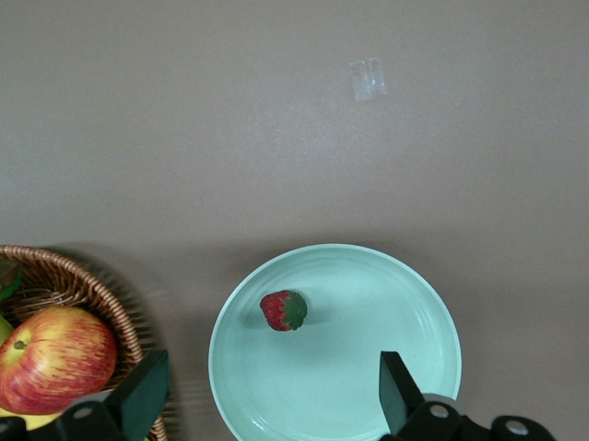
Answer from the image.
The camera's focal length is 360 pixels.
Q1. Can the camera see the red-yellow apple right now?
A1. yes

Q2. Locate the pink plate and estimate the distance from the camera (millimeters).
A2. pink plate not visible

Q3. Find the plate. Give the pixel, then the depth in millimeters.
A3. [359, 386], 298 millimeters

Q4. Compute the depth of the spot at pixel [155, 151] in camera coordinates.
A4. 294 millimeters

